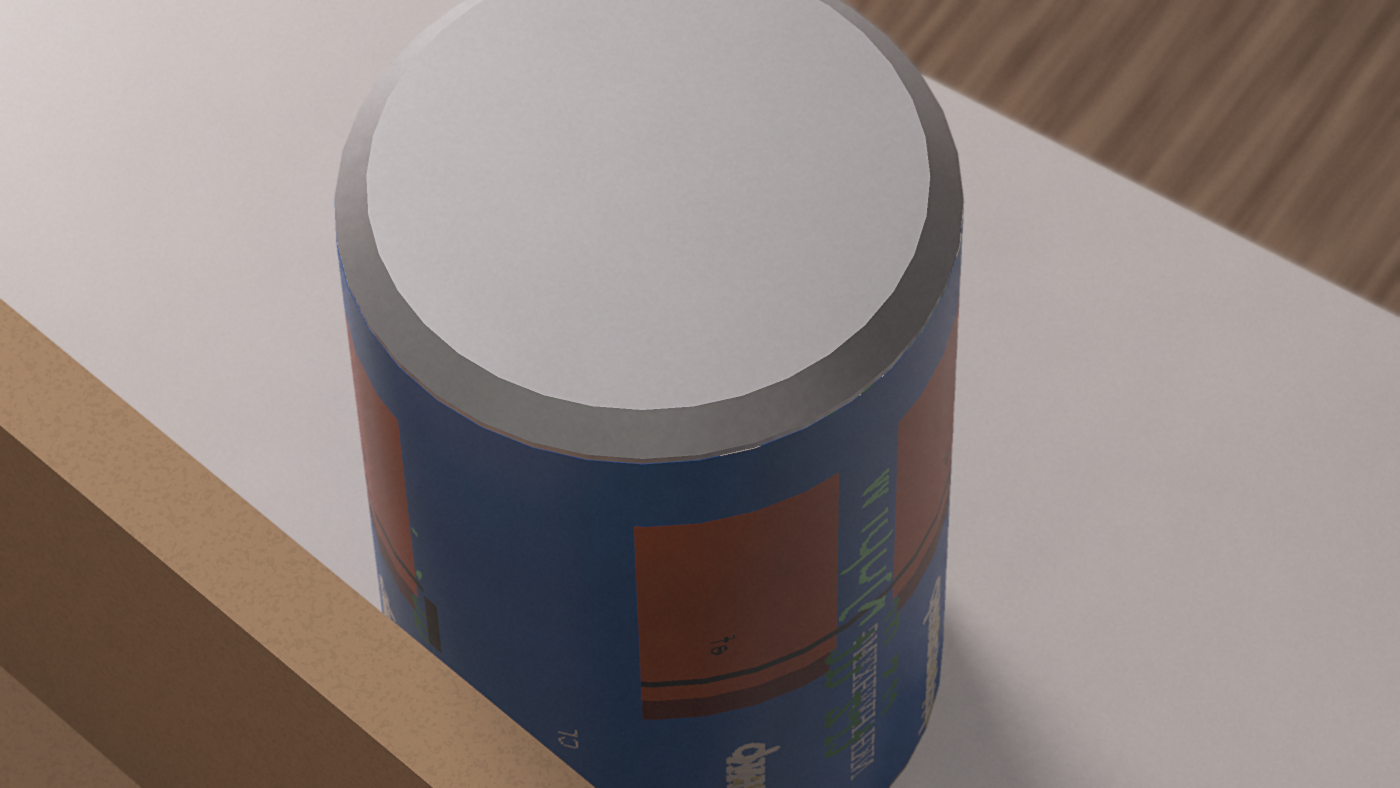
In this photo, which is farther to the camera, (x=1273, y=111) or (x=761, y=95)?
(x=1273, y=111)

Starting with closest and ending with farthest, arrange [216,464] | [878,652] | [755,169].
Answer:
[755,169] → [878,652] → [216,464]

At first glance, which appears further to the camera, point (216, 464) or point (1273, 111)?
point (1273, 111)

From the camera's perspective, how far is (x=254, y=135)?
29.42 inches

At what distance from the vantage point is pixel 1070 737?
689mm

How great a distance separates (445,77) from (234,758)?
0.307 ft

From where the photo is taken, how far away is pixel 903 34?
1.534 meters

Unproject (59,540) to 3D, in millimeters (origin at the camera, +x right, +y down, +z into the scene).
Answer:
(-79, 18, 642)

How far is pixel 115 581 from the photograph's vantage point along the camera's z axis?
25.04 inches

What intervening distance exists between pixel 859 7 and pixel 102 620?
2.984ft

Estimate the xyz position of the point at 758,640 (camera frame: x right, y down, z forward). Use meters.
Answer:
(0.007, 0.030, 0.625)

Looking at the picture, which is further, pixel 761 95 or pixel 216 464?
pixel 216 464

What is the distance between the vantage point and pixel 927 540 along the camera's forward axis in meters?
0.643

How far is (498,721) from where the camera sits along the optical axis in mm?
605

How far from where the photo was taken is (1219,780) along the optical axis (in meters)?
0.685

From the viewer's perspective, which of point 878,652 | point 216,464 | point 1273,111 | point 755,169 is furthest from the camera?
point 1273,111

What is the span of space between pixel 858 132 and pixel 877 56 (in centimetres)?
1.2

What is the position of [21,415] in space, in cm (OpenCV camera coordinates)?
(-8.3, 0.3, 63.0)

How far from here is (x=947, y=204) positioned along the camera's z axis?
606 mm

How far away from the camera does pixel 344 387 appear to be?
723mm

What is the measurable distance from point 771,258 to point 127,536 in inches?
3.42

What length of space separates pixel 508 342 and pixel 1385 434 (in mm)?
170

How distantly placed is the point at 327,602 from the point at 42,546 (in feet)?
0.167
